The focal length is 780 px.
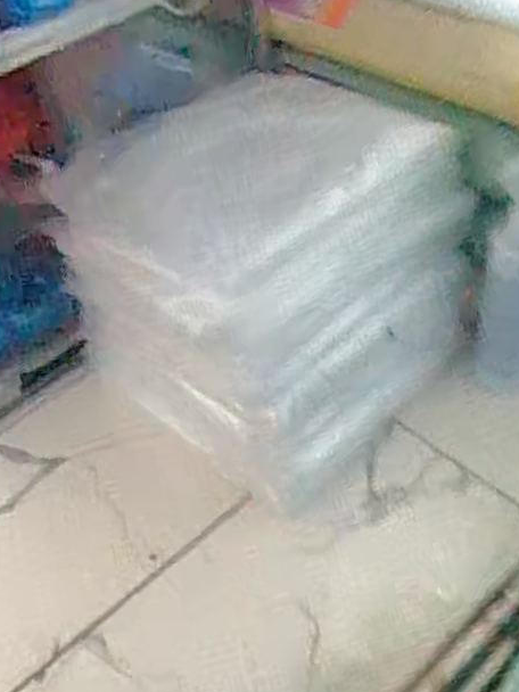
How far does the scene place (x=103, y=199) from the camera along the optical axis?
2.192ft

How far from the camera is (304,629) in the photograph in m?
0.556

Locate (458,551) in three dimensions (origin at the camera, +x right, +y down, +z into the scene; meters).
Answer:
(0.150, 0.155, 0.585)

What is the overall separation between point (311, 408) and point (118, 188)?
0.247m

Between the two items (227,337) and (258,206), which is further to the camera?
(258,206)

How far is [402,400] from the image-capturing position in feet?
2.152

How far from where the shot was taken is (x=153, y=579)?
0.589m

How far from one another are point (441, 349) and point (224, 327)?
0.767ft

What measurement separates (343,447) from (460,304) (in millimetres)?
156

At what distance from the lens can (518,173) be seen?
561 mm

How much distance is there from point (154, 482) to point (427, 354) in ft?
0.829

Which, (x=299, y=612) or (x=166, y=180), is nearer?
(x=299, y=612)

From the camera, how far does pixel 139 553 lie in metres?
0.610

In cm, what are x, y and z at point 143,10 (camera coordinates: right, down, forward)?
(-9.5, -27.6, 64.6)

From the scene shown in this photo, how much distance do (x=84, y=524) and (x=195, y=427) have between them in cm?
12.0

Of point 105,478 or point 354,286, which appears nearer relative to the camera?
point 354,286

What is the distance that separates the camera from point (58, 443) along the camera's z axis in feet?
2.247

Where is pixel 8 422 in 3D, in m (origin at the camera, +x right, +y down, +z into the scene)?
(-0.225, 0.069, 0.700)

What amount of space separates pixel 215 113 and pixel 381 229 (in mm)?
183

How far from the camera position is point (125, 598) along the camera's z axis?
22.89 inches

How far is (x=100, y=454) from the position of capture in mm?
673
